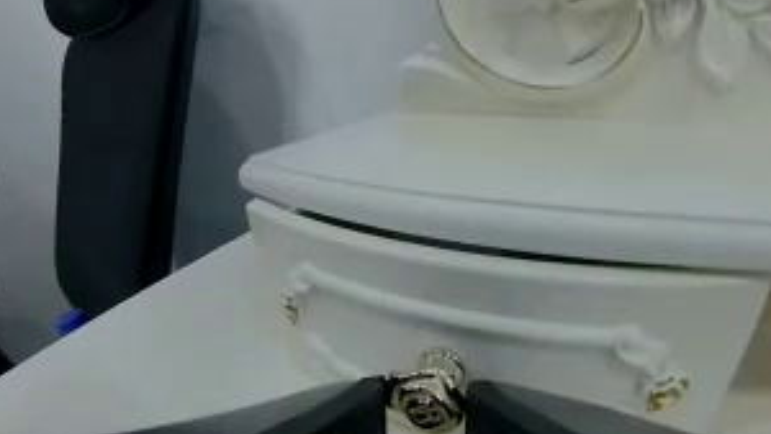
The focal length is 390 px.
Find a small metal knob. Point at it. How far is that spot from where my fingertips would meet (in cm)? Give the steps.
Where the fingertips would meet: at (411, 378), depth ≈ 10.7 cm
Small metal knob: at (430, 394), depth ≈ 10.2 cm
Forward = object depth - fingertip depth = 10.2 - 10.7 = -0.5 cm
Right of the fingertips ≈ 0.6 cm
Down from the fingertips ≈ 0.3 cm
Straight-line distance = √(forward² + right² + down²) = √((-0.5)² + 0.6² + 0.3²) = 0.8 cm
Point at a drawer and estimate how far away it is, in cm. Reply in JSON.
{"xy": [654, 345], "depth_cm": 10.3}
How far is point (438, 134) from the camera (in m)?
0.185
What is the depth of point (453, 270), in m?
0.109
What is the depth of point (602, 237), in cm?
9.0
